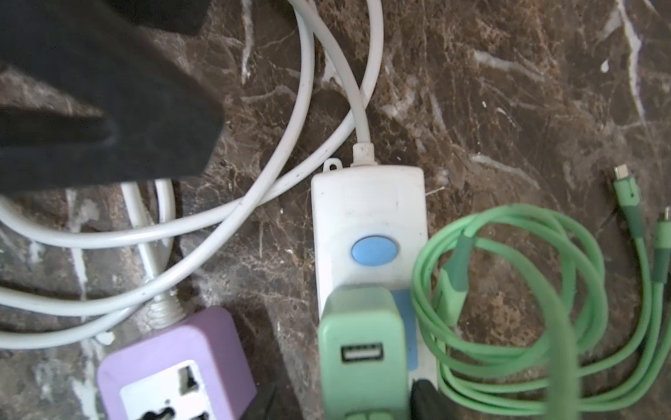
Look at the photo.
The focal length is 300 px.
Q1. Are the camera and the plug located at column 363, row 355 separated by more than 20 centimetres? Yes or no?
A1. No

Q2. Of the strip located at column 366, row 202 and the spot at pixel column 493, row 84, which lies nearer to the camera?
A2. The strip located at column 366, row 202

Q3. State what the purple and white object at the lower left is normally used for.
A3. It is used to supply electricity to devices plugged into it.

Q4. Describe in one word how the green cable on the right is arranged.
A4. Coiled

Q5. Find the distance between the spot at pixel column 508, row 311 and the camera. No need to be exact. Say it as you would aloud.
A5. Sixteen centimetres

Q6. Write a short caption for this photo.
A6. Power strips and charging gear on brown marble

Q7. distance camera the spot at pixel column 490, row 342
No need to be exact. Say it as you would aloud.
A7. Sixteen centimetres

